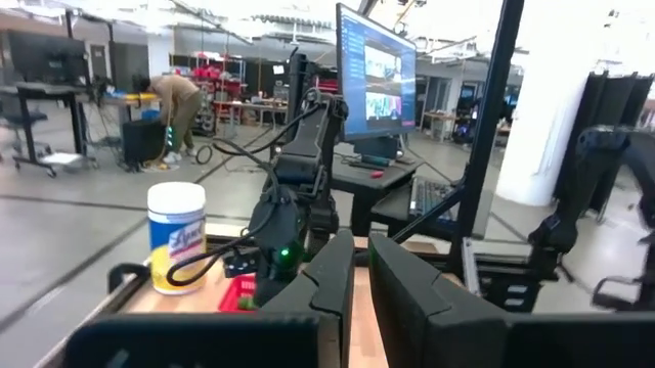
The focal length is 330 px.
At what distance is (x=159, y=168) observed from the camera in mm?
4049

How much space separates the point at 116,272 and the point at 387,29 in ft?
3.774

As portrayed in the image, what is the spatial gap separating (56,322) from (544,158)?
4.333 metres

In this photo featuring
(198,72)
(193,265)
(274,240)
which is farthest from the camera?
(198,72)

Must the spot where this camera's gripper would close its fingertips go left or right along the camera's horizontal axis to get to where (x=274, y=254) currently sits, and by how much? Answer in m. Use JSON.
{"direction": "left", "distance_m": 0.082}

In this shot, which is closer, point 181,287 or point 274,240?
point 274,240

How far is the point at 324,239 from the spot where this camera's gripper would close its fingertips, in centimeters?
74.5

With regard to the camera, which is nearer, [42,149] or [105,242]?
[105,242]

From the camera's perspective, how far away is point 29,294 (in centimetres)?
179.4

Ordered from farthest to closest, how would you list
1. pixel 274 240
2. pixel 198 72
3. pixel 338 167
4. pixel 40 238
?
pixel 198 72 > pixel 40 238 > pixel 338 167 > pixel 274 240

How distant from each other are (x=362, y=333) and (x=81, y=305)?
6.060ft

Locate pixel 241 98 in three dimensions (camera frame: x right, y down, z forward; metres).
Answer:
(-1.325, -1.318, 4.906)

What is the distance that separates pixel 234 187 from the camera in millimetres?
3688

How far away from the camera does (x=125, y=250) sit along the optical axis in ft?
7.573

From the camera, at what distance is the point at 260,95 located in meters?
4.894

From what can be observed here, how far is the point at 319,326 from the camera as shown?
3.6 cm

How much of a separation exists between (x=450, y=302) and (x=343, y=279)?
0.023m

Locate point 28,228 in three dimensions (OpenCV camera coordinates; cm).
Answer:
(-224.4, 30.5, 243.4)

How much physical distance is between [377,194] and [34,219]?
2880mm

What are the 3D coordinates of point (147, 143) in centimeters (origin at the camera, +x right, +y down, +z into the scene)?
(-214.9, -51.6, 387.9)

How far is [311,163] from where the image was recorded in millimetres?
479

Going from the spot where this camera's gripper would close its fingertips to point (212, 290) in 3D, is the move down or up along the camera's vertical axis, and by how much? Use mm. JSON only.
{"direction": "down", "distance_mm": 200}

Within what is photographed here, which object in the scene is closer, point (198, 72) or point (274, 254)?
point (274, 254)

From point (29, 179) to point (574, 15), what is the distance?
560.8 cm

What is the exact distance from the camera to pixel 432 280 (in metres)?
0.071

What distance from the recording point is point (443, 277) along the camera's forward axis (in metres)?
0.072

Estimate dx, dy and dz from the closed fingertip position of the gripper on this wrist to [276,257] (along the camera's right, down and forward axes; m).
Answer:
(-0.079, 0.071, 0.318)
